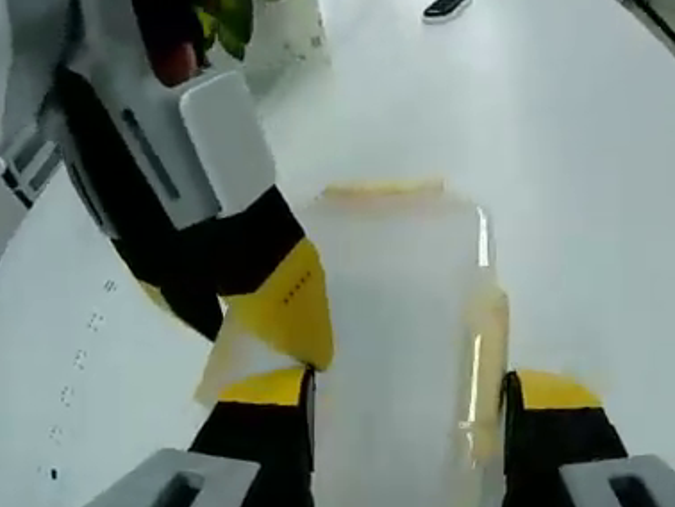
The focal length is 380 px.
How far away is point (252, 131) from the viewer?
3.26 inches

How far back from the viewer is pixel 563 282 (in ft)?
0.616

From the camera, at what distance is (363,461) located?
0.174 m

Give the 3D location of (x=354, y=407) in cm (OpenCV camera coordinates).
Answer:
(0.6, 8.2, 19.0)

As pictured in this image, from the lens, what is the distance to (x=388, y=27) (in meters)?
0.494

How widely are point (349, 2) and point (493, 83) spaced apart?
50.4 cm

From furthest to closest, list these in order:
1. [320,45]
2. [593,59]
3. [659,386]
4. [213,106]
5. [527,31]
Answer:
[320,45], [527,31], [593,59], [659,386], [213,106]

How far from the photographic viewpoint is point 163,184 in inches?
3.29

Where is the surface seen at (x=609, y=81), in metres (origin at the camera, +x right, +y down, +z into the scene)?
(0.257, -0.160, 0.264)

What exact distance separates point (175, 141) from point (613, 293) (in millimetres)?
216

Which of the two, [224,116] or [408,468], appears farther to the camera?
[408,468]

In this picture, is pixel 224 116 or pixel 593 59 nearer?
pixel 224 116

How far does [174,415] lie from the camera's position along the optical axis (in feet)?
0.760

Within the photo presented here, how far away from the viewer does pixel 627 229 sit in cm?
18.5

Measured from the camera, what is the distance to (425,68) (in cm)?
37.9

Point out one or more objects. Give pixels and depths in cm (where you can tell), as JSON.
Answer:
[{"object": "white table", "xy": [615, 165], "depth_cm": 21.4}, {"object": "yellow latch", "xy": [488, 354]}, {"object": "clear plastic container", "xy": [391, 343]}, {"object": "dark phone", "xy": [443, 2], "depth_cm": 46.9}]

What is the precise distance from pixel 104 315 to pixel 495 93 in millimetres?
439

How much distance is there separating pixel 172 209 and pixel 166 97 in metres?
0.028
